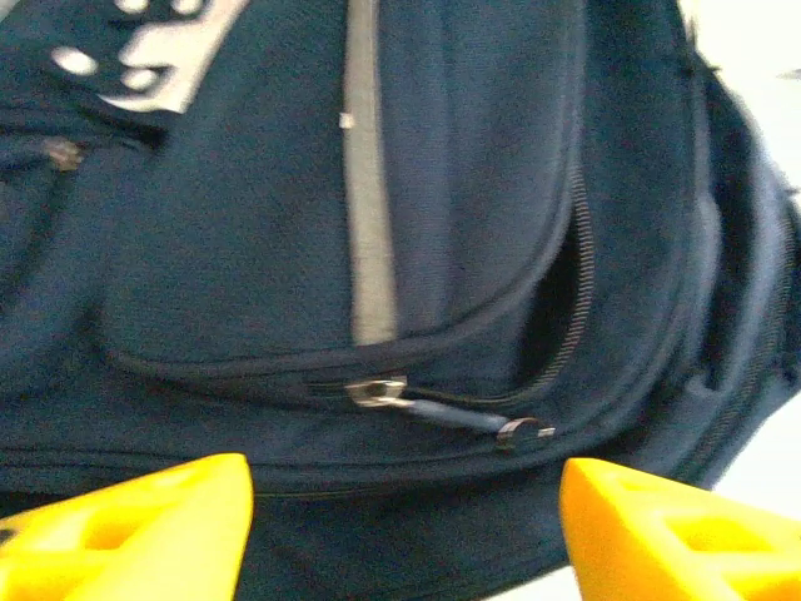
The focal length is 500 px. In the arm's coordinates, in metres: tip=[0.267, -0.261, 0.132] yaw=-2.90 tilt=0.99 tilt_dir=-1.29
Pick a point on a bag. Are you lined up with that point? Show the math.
Bag: at (438, 251)
Where the gripper would land if lowered straight down: (417, 528)
Gap right in the image ≈ 0.009 m
Gap up in the image ≈ 0.065 m
Image right, in the arm's axes = (cos(yaw), sin(yaw)) = (cos(-2.90), sin(-2.90)) = (-0.971, -0.239)
Image up, in the arm's axes = (-sin(yaw), cos(yaw)) = (0.239, -0.971)
Move = gap right × image right + gap up × image up = 0.009 × (-0.971, -0.239) + 0.065 × (0.239, -0.971) = (0.007, -0.065) m
Target = tip + move = (0.267, -0.261) + (0.007, -0.065) = (0.274, -0.326) m
Distance to move = √(0.007² + (-0.065)²) = 0.065 m
Lined up (within 0.02 m)? 0.065 ≥ 0.02, so no
